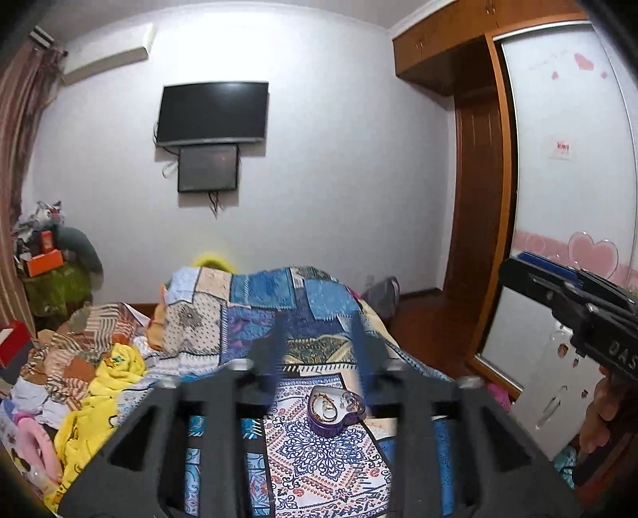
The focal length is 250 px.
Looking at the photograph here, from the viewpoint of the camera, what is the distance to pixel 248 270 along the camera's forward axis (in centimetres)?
165.9

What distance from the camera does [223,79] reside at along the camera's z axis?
124.5 cm

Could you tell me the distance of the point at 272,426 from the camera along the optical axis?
1.091 ft

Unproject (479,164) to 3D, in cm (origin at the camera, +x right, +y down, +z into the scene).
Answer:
(136.9, -79.2, 167.3)

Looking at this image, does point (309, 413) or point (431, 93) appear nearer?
point (309, 413)

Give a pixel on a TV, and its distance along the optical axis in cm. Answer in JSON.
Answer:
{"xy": [211, 112], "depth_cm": 123.2}

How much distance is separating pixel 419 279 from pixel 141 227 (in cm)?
237.7

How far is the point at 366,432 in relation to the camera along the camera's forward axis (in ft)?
1.04

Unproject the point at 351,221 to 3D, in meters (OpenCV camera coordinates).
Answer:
(0.241, -0.264, 1.820)

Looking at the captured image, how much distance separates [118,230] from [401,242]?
7.299 ft

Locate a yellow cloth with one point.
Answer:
[103,379]

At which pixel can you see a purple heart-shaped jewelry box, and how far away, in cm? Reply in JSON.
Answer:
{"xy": [336, 409], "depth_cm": 35.5}

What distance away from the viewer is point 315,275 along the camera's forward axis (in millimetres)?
1032

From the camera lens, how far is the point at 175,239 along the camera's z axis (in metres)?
1.43

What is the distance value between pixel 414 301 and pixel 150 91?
2.79 m

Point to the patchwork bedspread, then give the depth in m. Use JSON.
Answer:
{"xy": [255, 303], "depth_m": 0.886}

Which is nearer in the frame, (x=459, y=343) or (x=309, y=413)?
(x=309, y=413)

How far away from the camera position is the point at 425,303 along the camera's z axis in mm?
2117

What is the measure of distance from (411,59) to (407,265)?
5.946 feet

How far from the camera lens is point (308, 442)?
295mm

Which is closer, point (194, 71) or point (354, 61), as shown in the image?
point (194, 71)
